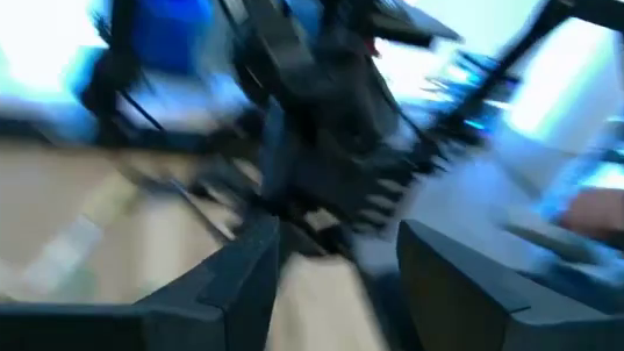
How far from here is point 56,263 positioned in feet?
1.397

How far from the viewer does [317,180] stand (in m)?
0.324

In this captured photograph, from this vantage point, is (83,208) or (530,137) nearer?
(83,208)

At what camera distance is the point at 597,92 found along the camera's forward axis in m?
2.880

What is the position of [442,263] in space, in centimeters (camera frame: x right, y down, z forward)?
(2.7, 1.8, 7.9)

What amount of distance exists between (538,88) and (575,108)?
12.26 inches

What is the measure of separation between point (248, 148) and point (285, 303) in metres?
0.313

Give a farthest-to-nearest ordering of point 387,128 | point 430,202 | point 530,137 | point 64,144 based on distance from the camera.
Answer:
point 530,137 → point 430,202 → point 64,144 → point 387,128

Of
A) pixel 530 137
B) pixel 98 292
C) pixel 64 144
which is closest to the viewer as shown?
pixel 98 292

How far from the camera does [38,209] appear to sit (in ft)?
1.568

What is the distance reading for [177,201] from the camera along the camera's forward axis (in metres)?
0.557

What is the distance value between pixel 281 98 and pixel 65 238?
1.107 feet

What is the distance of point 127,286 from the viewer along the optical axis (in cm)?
42.8

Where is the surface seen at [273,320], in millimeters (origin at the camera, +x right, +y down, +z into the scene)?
(-46, 172, 445)

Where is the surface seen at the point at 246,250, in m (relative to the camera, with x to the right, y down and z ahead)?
(-0.014, 0.016, 0.082)

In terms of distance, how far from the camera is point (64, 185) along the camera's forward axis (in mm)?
522

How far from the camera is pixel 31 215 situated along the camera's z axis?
0.468 metres

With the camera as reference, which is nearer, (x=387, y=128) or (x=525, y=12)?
(x=387, y=128)

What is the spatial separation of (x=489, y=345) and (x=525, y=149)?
3.602 m

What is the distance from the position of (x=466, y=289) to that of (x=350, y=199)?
0.243 metres

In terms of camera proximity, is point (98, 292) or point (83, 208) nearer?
point (98, 292)

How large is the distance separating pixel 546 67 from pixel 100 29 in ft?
11.229

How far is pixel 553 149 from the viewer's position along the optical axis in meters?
3.198
